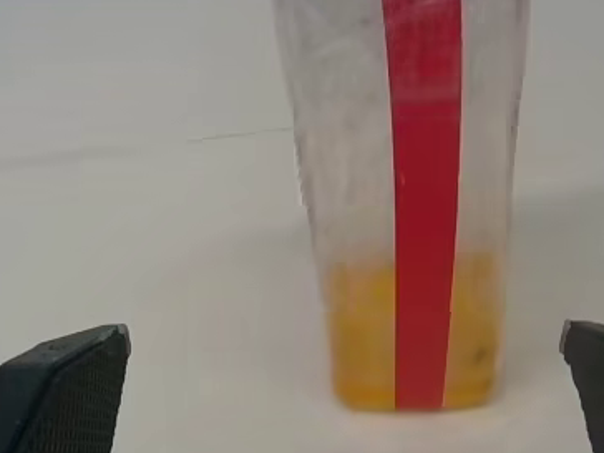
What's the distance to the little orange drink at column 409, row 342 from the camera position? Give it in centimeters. It's roughly 15.3 centimeters from the lens.
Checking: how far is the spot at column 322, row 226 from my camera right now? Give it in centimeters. Around 14.8 centimeters.
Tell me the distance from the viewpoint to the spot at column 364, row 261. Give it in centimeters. Depth: 14.6 centimeters.
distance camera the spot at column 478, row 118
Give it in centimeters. That's 13.0 centimeters.
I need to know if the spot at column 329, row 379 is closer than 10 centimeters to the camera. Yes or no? No
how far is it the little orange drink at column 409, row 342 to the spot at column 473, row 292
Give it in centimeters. Looks like 1.9 centimeters.
